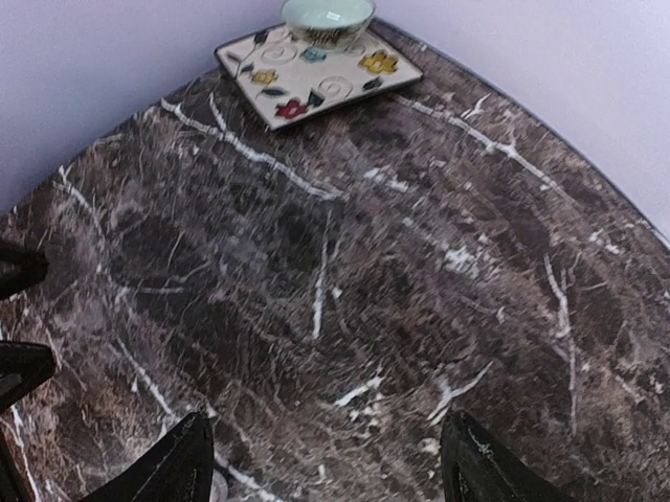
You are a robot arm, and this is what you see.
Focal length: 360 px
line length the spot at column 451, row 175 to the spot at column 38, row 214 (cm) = 48
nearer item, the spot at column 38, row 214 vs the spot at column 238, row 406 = spot at column 238, row 406
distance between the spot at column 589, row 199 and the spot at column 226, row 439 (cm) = 44
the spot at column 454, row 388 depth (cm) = 25
